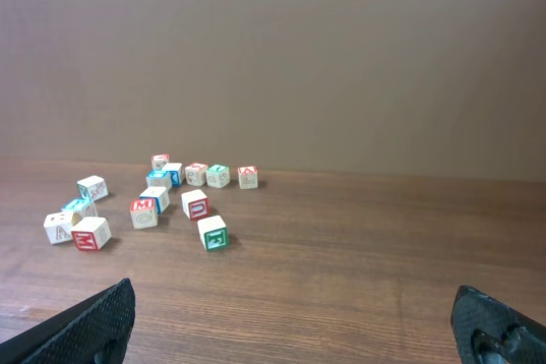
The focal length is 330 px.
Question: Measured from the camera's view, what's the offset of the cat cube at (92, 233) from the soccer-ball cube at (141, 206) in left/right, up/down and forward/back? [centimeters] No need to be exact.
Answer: left 4, down 3, back 5

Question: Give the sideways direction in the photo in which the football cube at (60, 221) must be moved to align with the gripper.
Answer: right

